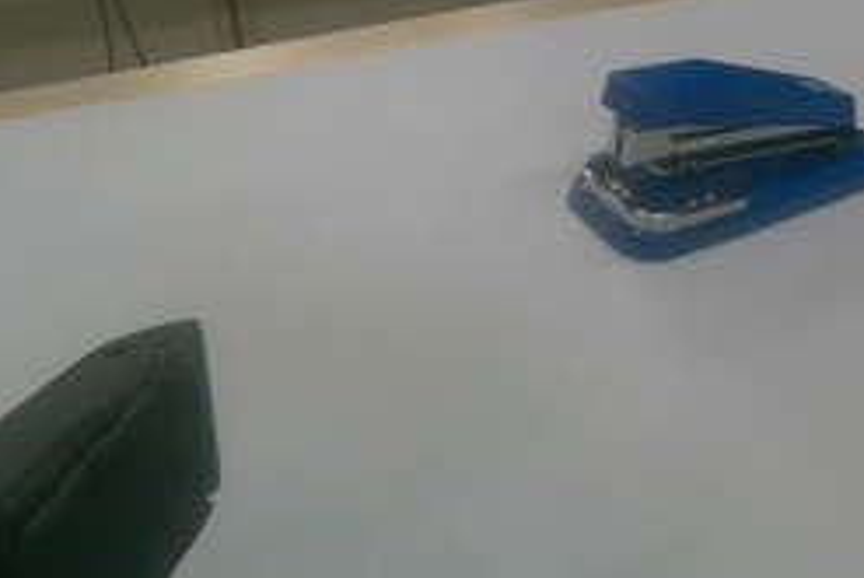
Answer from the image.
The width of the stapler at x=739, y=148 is 0.066 m.
